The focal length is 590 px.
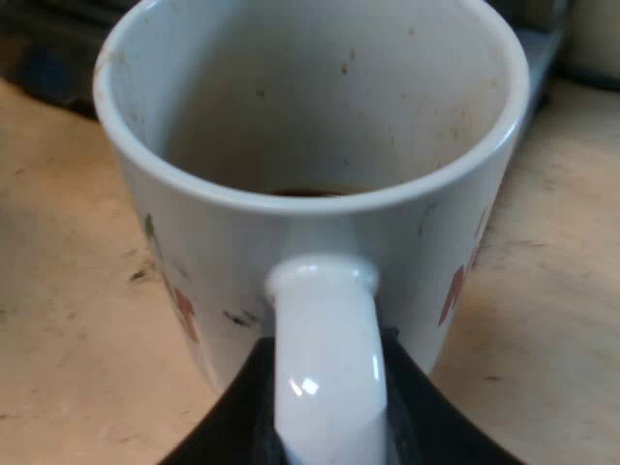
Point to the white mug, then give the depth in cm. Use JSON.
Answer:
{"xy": [320, 145], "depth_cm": 17.7}

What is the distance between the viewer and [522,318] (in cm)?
28.6

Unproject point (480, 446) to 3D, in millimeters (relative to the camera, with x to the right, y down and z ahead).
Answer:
(19, 24, 71)

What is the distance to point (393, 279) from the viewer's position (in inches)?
4.38

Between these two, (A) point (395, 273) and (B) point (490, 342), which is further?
(B) point (490, 342)

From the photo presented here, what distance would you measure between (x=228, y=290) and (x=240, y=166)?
0.070 meters

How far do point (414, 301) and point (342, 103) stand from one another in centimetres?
6.8

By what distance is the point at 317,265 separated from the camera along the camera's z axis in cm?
10.0

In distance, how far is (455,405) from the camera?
10.42 inches

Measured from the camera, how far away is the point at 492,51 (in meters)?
0.124

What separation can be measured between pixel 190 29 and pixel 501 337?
20.6 centimetres

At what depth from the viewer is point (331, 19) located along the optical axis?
0.145 meters

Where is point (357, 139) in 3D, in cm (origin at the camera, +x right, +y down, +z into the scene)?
(1.2, -3.0, 17.3)

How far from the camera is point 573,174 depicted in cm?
33.1

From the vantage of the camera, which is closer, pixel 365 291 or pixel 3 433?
pixel 365 291

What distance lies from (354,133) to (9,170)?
0.914ft

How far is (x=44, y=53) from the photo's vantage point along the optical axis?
0.344 meters

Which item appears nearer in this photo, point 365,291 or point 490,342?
point 365,291
